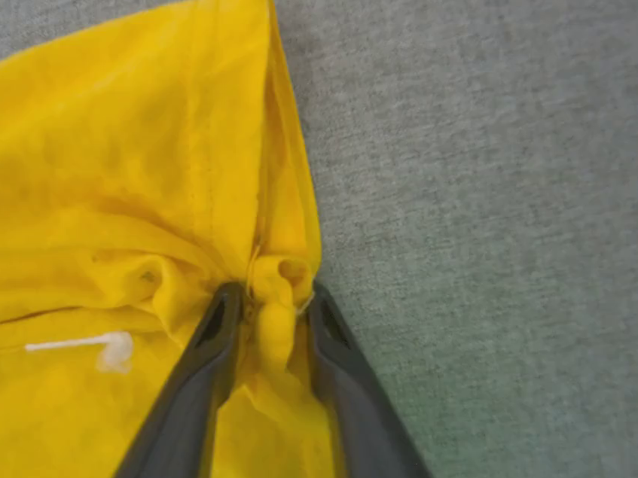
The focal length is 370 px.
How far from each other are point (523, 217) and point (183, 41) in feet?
0.301

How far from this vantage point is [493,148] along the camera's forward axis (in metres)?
0.097

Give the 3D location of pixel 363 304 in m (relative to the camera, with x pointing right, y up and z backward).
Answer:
(0.011, -0.017, -0.098)

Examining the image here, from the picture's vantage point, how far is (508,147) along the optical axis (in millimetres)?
97

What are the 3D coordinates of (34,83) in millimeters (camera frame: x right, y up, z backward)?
(-73, 40, -86)

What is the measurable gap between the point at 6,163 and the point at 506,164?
123mm

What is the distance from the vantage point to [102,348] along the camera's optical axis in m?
0.092

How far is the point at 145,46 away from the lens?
85 mm

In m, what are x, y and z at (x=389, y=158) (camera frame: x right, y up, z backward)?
(0.017, 0.020, -0.097)

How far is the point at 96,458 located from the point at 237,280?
0.066 meters

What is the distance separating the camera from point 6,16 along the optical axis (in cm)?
9.9

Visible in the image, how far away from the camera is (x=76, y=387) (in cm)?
9.3

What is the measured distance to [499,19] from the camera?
0.097 m

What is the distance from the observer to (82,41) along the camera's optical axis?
0.282ft

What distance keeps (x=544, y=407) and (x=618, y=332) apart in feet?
0.085

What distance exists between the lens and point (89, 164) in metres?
0.084

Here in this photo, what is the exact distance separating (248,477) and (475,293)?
7.4cm

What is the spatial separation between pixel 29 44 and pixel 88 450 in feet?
0.390
